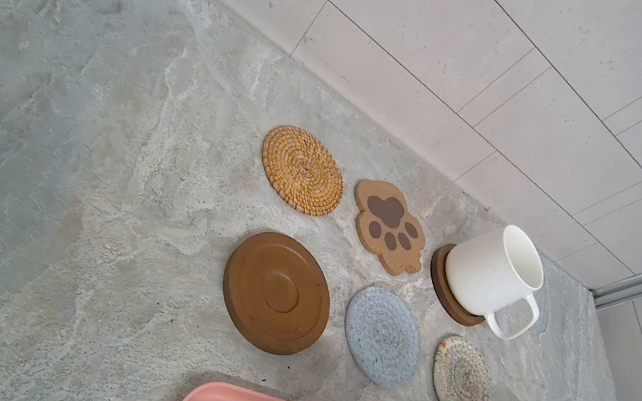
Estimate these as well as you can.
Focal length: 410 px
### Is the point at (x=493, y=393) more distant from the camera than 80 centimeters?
No

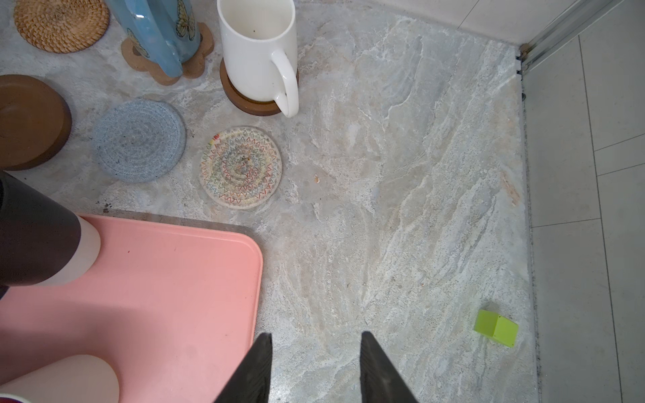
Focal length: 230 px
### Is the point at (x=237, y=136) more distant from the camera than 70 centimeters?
No

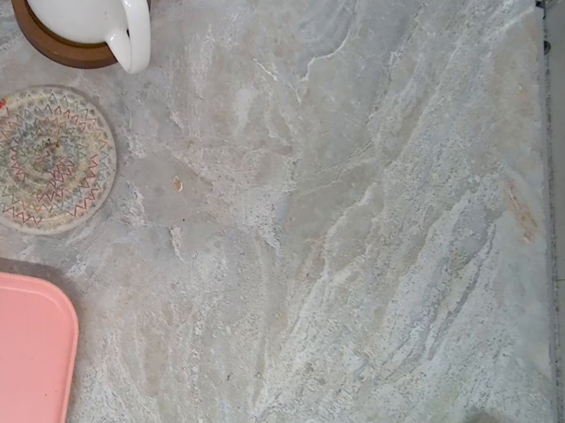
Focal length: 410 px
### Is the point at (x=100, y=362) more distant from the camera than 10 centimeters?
Yes

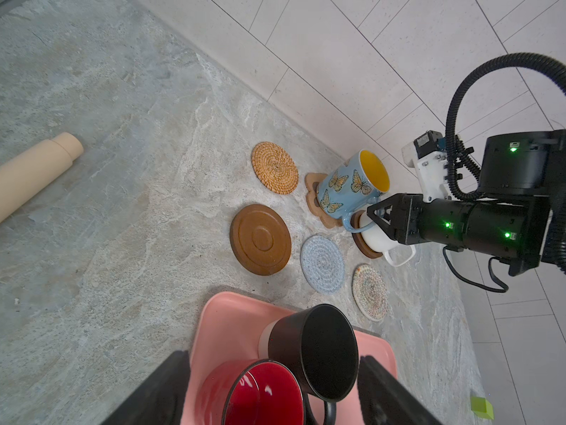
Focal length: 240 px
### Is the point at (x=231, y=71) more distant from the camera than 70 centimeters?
No

